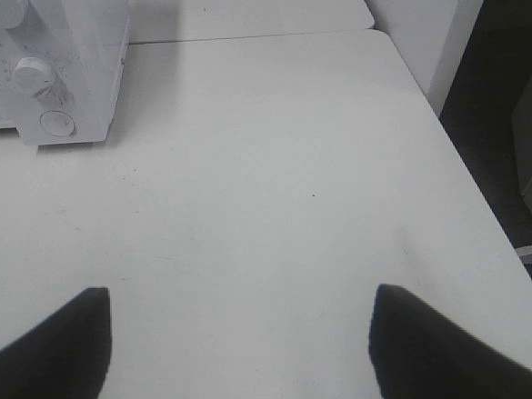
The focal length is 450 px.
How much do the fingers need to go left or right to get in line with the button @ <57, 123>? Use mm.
Left: 191 mm.
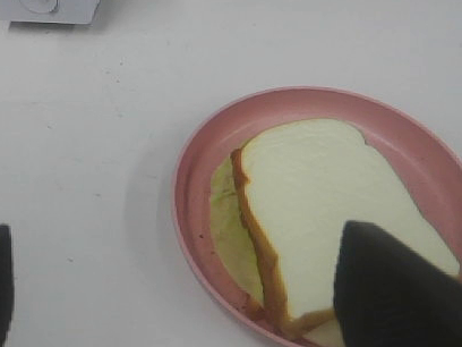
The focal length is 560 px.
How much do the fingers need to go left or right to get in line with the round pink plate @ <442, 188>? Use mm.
Right: 198 mm.
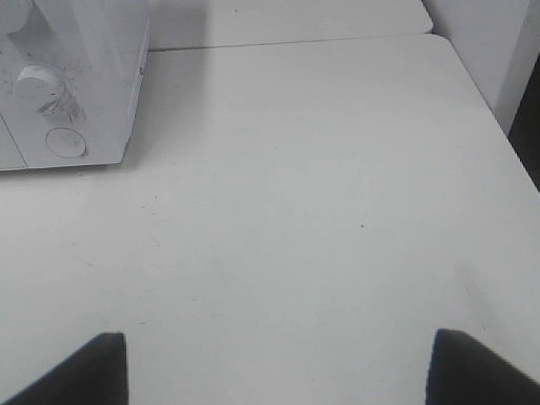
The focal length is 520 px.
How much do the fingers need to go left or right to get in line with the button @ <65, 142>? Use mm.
Left: 192 mm.
